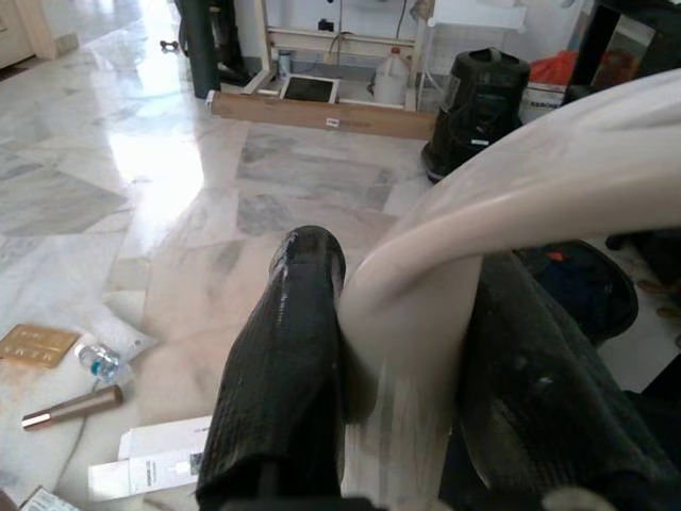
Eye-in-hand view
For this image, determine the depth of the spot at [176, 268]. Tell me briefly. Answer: From the viewpoint of this photo, the spot at [176, 268] is 109.7 cm away.
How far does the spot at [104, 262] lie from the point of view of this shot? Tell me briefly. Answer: The camera sees the spot at [104, 262] at a depth of 110.0 cm.
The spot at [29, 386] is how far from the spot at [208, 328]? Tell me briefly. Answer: The real-world distance between the spot at [208, 328] and the spot at [29, 386] is approximately 34.3 cm.
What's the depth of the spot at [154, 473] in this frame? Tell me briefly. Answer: The spot at [154, 473] has a depth from the camera of 70.2 cm.
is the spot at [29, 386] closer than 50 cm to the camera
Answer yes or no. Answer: No.
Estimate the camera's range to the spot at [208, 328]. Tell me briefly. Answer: The camera is separated from the spot at [208, 328] by 96.2 cm.
